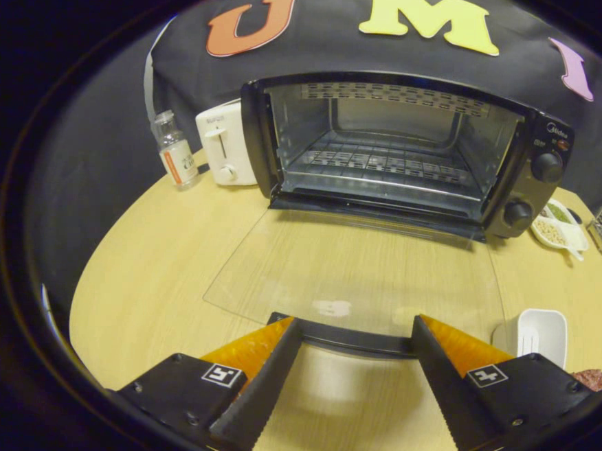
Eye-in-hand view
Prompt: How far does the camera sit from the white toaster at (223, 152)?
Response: Approximately 0.315 m.

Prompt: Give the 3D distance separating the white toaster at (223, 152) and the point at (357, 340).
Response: 0.330 m

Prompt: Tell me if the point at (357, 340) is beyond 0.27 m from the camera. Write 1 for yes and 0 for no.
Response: 0

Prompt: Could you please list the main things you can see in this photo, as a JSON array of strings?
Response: ["toaster oven", "white toaster", "clear bottle with a label", "divided white dish", "small white container", "wooden table", "colourful cut-out letters", "dark backdrop", "gripper fingers"]

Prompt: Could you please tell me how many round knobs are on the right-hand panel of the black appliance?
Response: Two large knobs

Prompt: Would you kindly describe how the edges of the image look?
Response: Dark, with curved vignetting

